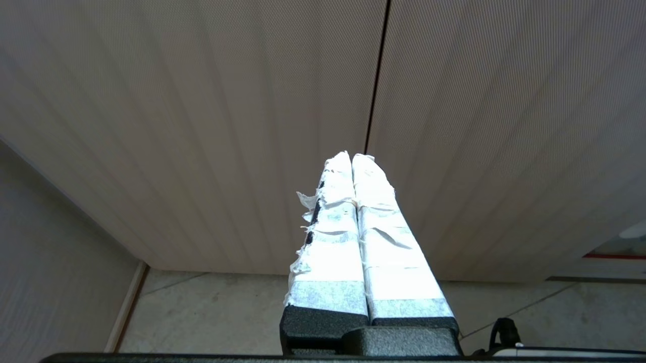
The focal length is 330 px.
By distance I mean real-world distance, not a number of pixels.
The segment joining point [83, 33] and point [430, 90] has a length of 301 mm.
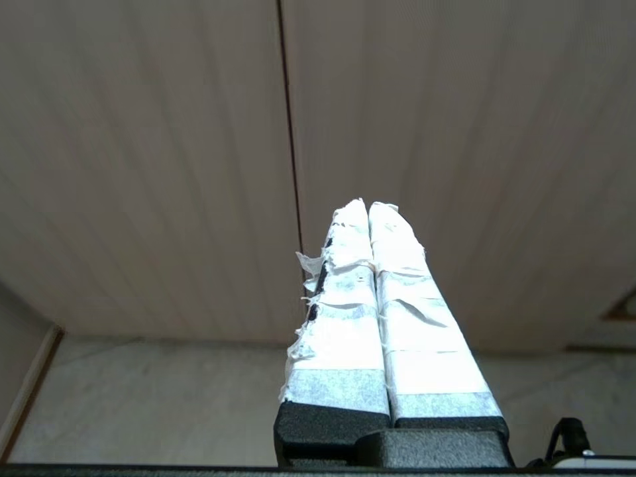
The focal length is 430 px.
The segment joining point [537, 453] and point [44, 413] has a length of 804 mm.
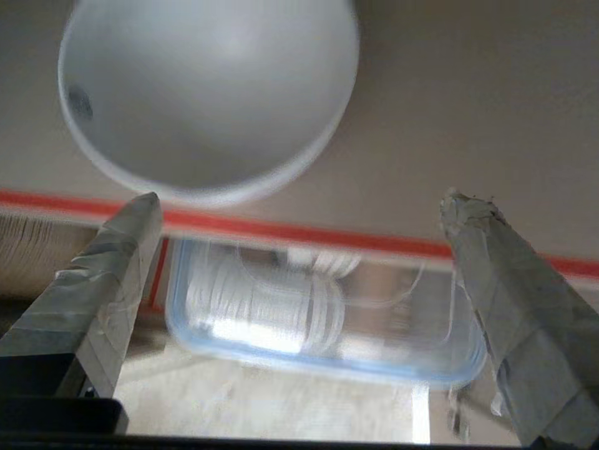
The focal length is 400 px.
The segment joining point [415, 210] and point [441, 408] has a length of 435 mm.
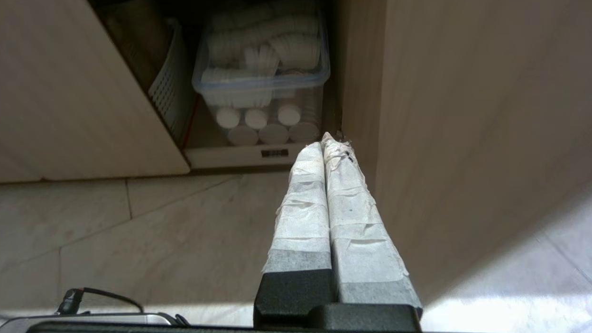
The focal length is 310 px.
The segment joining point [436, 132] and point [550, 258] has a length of 688 mm.
